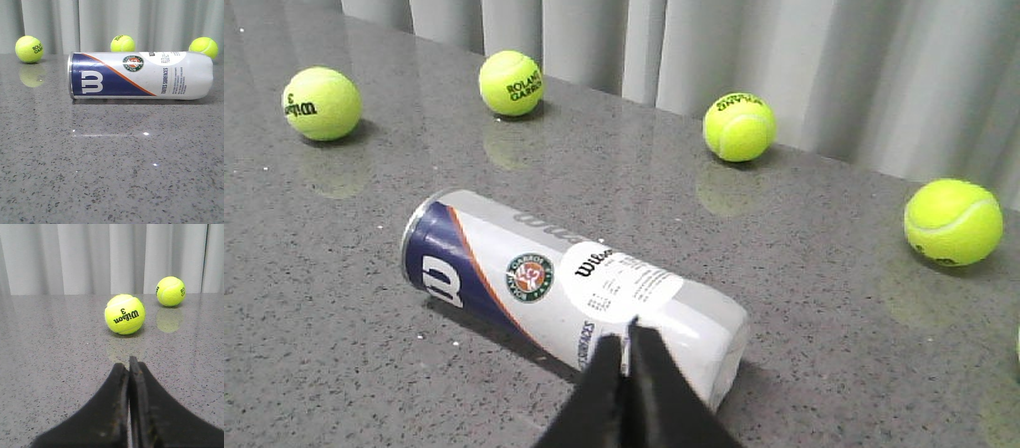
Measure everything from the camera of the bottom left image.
**need width of the yellow-green tennis ball at column 124, row 314
Use inches.**
2.8 inches

